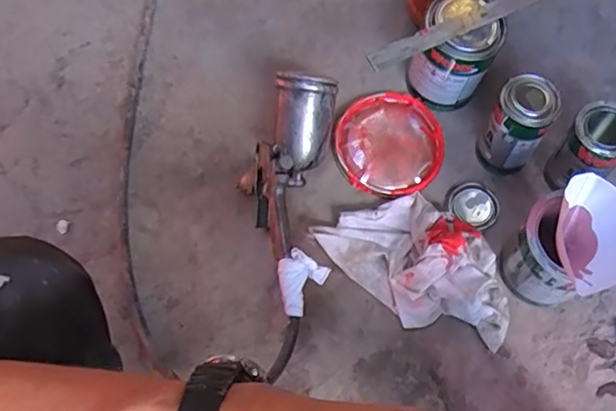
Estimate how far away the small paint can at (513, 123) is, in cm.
67.4
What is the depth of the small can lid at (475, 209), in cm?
70.9
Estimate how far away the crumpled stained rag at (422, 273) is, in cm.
64.3
